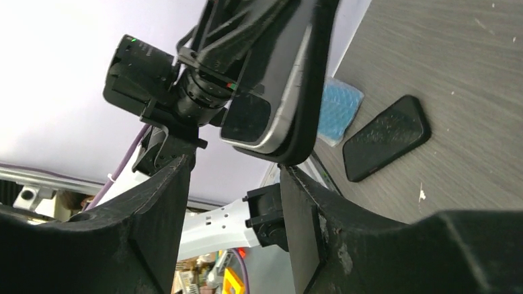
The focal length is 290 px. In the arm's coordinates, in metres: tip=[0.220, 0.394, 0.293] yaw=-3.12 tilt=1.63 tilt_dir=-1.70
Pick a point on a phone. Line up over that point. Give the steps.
Phone: pixel (397, 132)
Spot straight below the gripper: right of the image
Error right in the image ≈ -0.056 m
Error up in the image ≈ 0.200 m
Image right, in the arm's axes = (cos(yaw), sin(yaw)) = (cos(-3.12), sin(-3.12)) = (-1.000, -0.022)
Image up, in the arm's axes = (-sin(yaw), cos(yaw)) = (0.022, -1.000)
Move = error right × image right + error up × image up = -0.056 × (-1.000, -0.022) + 0.200 × (0.022, -1.000) = (0.060, -0.199) m
New position = tip + move = (0.220, 0.394) + (0.060, -0.199) = (0.280, 0.195) m
Length of the move = √(0.060² + (-0.199)²) = 0.208 m
Lined up before the move (within 0.02 m)? 0.208 ≥ 0.02, so no
